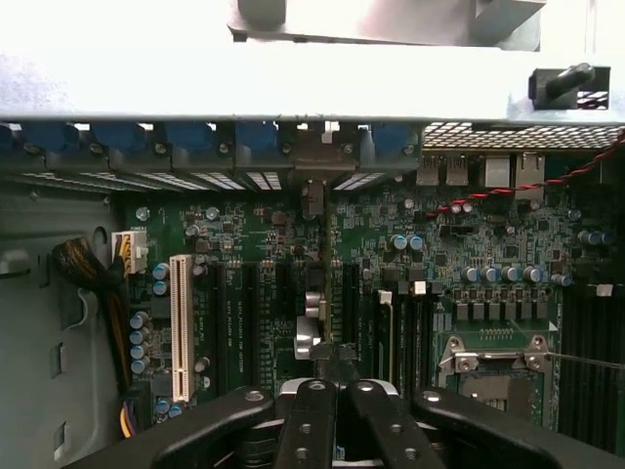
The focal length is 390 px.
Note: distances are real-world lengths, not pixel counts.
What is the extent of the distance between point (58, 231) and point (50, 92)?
0.379 ft

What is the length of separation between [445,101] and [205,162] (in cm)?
7.6

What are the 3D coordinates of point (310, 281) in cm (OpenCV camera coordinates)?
(-0.1, 2.0, 18.3)

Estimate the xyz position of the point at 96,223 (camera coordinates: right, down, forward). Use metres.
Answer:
(-0.119, -0.009, 0.210)

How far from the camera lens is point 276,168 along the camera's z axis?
12.8 centimetres

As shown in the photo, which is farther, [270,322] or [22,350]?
[270,322]

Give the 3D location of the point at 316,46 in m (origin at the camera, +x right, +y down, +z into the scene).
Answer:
(0.001, -0.043, 0.084)

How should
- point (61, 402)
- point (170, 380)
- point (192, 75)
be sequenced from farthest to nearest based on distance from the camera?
point (170, 380) > point (61, 402) > point (192, 75)

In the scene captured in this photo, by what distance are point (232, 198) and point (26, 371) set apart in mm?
131

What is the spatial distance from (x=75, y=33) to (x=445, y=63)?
25.4cm

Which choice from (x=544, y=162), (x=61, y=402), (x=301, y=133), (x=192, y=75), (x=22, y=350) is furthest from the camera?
(x=544, y=162)

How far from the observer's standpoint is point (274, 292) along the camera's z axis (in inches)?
9.35

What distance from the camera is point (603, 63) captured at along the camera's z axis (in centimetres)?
9.0

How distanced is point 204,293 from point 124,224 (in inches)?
2.52

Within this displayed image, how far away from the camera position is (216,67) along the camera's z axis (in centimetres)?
8.3

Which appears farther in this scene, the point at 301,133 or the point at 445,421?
the point at 301,133

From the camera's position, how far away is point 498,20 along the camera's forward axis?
23.3 cm

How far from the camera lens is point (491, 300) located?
0.244m

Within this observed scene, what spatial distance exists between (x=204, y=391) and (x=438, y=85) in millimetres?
220

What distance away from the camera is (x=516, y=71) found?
8.8cm

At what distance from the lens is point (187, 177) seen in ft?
0.502

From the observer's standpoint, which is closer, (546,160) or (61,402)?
(61,402)

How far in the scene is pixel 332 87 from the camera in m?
0.085
